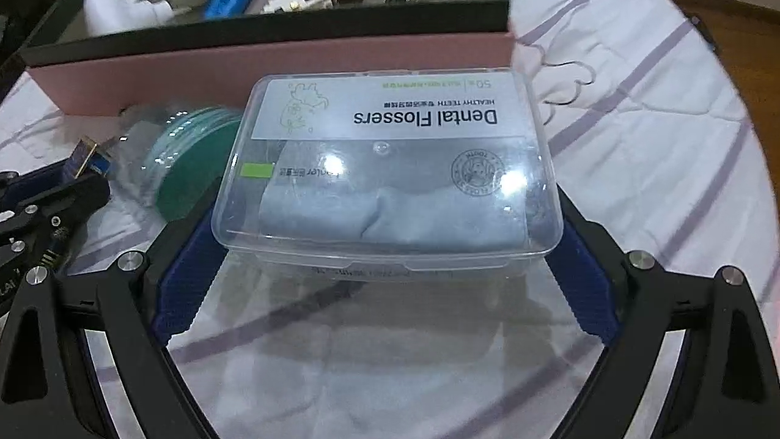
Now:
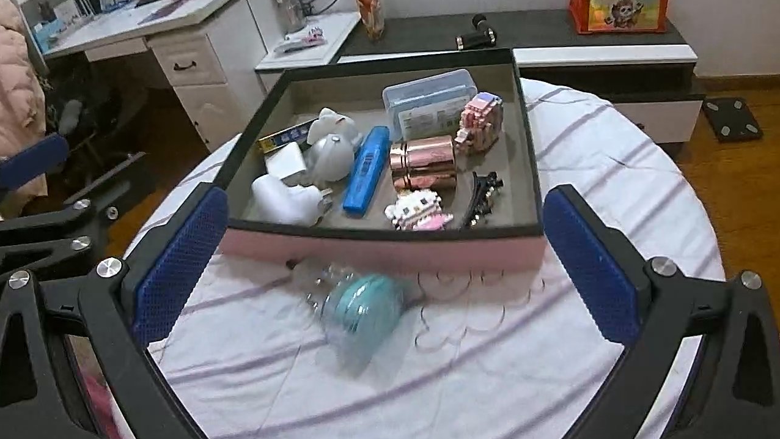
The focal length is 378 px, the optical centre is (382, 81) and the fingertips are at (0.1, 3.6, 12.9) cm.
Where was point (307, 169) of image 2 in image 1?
out of view
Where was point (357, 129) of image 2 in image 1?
out of view
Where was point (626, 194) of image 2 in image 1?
[618, 20]
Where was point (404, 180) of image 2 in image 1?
out of view
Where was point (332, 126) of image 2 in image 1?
out of view
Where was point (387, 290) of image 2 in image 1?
[230, 123]
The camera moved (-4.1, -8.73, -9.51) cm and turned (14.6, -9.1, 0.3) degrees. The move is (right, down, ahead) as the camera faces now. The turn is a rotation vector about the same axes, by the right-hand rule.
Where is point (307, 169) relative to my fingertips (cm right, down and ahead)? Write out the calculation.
Same point in image 1: out of view, so can't triangulate
Depth by eye ≈ 35.4 cm
Right of the camera ≈ -7.3 cm
Down from the camera ≈ 8.5 cm
From the fingertips = (right, down, depth) - fingertips = (-7.3, 8.5, 35.4) - (0.1, 3.6, 12.9) = (-7.4, 4.9, 22.5) cm
Between the fingers? no
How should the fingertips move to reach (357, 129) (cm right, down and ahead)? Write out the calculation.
Same point in image 1: out of view, so can't triangulate
Depth by eye ≈ 38.4 cm
Right of the camera = (x - centre x) × depth / focal length = (357 - 382) × 38.4 / 378 = -2.5 cm
Down from the camera = (y - centre y) × depth / focal length = (129 - 81) × 38.4 / 378 = 4.9 cm
From the fingertips = (right, down, depth) - fingertips = (-2.5, 4.9, 38.4) - (0.1, 3.6, 12.9) = (-2.6, 1.3, 25.5) cm
Between the fingers? no
